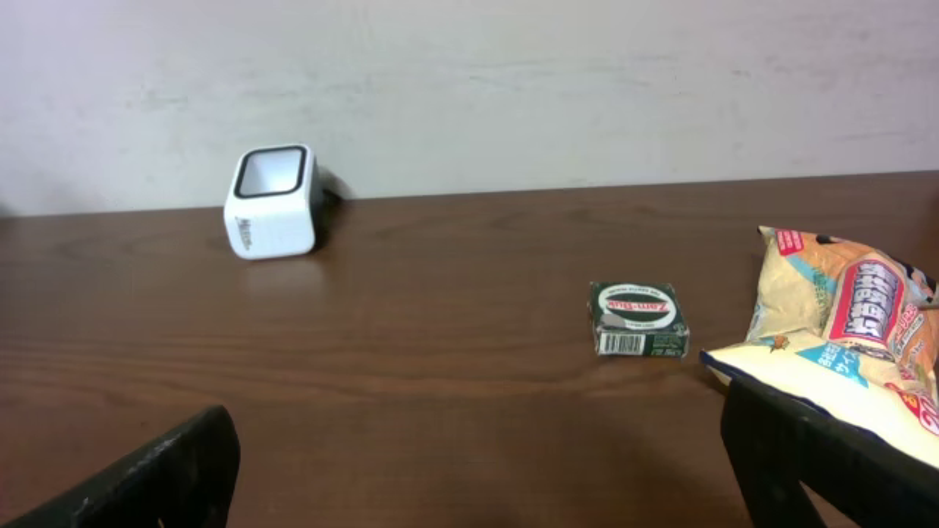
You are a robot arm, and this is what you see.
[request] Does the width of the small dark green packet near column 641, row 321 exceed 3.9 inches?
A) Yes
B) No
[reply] B)
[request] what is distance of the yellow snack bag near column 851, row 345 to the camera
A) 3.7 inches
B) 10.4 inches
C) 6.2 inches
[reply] B)
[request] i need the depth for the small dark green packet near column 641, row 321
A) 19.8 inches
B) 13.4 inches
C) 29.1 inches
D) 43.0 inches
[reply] B)
